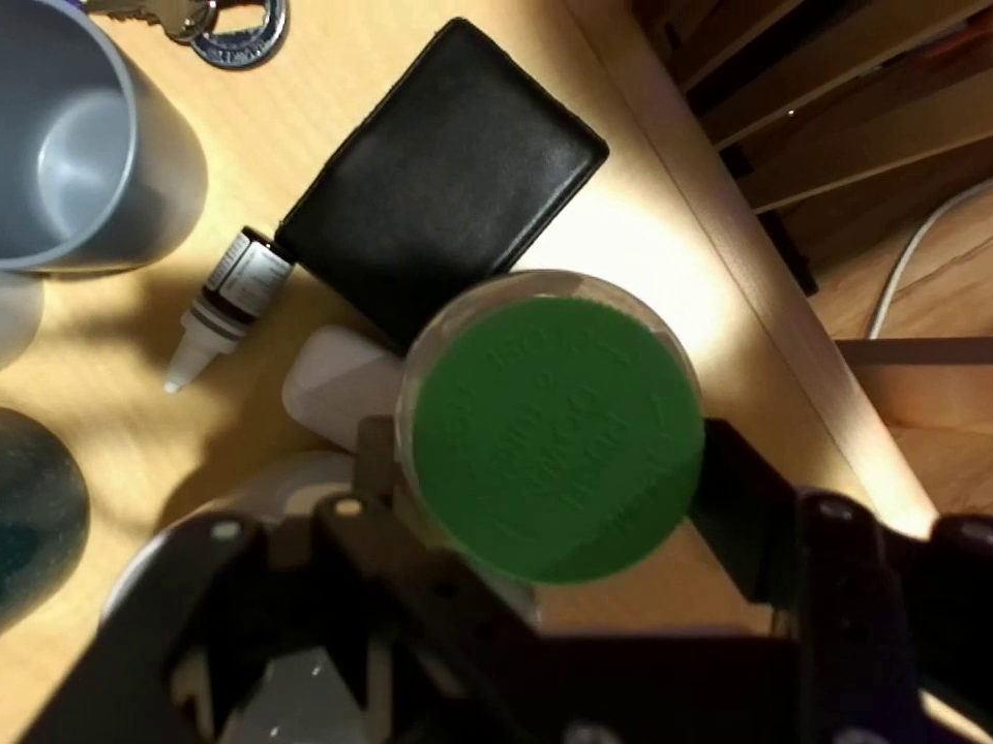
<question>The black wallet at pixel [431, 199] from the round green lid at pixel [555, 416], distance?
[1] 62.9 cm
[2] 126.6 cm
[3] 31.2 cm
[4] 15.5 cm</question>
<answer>4</answer>
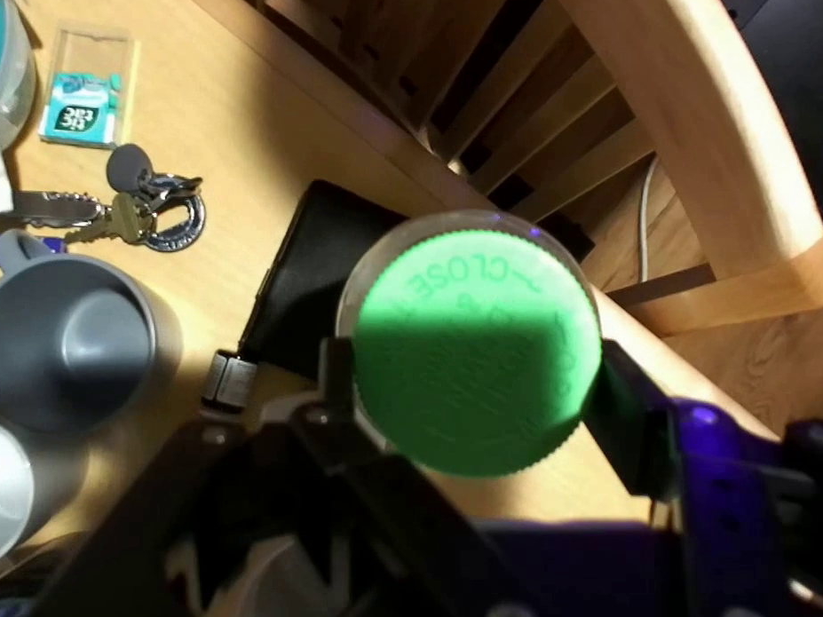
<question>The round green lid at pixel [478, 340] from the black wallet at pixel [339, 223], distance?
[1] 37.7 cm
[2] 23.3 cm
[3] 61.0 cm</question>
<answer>2</answer>
